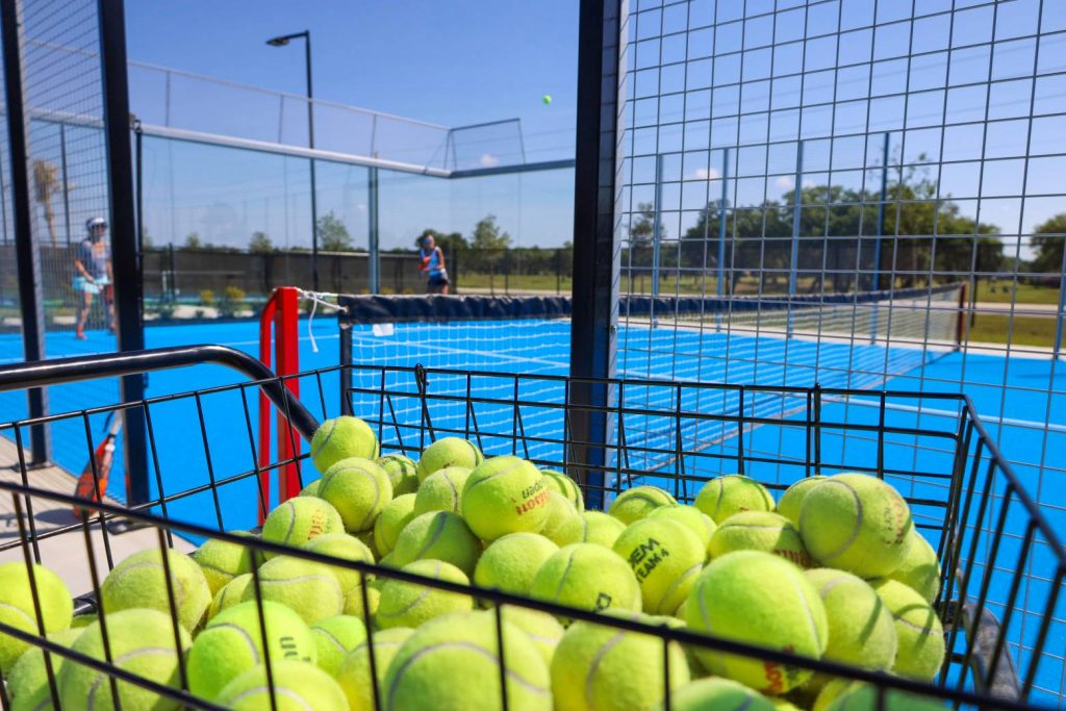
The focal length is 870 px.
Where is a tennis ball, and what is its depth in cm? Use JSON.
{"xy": [758, 617], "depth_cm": 37.7}
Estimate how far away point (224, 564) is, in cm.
49.3
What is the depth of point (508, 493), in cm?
48.9
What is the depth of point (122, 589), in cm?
45.1
